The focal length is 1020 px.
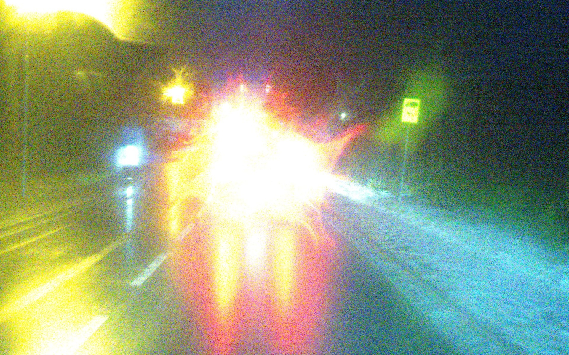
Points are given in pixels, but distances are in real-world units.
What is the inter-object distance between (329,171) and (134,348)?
2025 inches

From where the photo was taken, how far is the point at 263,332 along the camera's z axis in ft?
29.1

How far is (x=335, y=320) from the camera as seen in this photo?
9.65 metres

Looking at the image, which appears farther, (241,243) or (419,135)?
(419,135)

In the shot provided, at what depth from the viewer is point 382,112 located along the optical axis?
2650 cm

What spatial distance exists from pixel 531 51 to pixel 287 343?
908 inches

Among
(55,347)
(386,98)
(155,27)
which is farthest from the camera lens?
(155,27)

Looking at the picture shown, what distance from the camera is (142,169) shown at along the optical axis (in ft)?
192

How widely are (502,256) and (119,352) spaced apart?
798cm

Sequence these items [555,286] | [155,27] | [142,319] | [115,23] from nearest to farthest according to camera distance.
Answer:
[142,319]
[555,286]
[115,23]
[155,27]

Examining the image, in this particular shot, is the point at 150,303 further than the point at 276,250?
No

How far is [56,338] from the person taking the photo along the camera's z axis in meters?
8.28

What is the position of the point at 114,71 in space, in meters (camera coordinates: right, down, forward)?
(-9.17, -5.55, 55.53)

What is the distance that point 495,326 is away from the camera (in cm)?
890

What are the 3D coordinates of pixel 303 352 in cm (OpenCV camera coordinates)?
(16, 139, 791)

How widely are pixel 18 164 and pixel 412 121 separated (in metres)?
12.4

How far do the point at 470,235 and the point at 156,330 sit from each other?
971 centimetres

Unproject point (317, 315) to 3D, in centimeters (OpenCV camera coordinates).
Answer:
(34, 137, 985)

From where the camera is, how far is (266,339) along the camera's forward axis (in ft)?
27.7

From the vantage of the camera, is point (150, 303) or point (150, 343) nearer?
point (150, 343)

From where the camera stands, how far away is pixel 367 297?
36.2 feet

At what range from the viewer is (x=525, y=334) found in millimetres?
8296

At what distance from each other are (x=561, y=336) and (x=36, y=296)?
547cm
